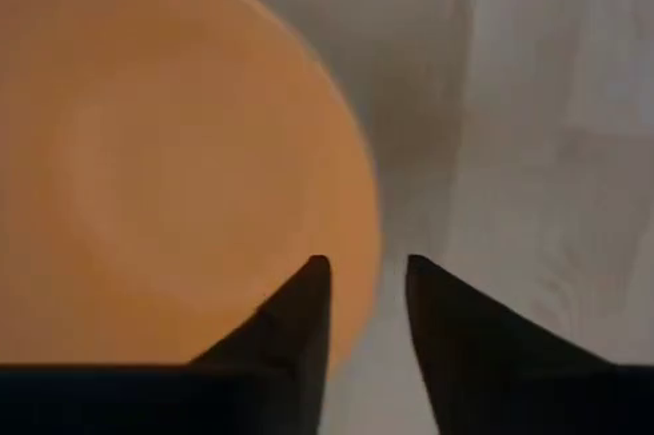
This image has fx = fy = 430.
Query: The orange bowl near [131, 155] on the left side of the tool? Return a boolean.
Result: true
